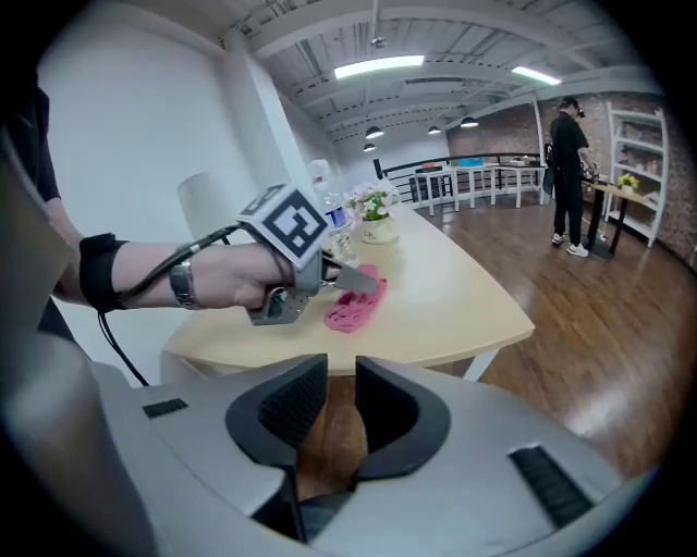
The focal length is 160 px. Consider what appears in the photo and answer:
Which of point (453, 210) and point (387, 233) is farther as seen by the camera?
point (453, 210)

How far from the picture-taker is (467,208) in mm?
2569

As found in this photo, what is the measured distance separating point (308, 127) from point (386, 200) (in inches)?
175.55

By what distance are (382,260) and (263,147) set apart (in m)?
1.447

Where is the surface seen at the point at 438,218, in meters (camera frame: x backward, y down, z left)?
(-2.609, -1.012, -1.669)

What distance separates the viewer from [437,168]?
2.449 m

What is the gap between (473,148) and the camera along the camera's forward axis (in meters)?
3.514

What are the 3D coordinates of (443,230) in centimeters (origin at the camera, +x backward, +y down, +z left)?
(-218.2, -66.6, -147.4)

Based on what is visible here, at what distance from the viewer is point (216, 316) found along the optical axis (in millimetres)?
502

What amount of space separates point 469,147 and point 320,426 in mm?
6917

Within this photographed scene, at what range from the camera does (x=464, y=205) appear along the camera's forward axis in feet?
9.102

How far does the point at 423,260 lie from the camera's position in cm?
38.9

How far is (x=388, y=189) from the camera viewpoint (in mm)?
423

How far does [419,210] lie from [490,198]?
1.644m

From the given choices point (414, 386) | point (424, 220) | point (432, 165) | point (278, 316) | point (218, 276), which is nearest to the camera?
point (414, 386)

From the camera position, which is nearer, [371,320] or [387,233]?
[371,320]

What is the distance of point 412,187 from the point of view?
3451 millimetres

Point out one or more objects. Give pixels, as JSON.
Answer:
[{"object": "cloth", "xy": [354, 307]}]
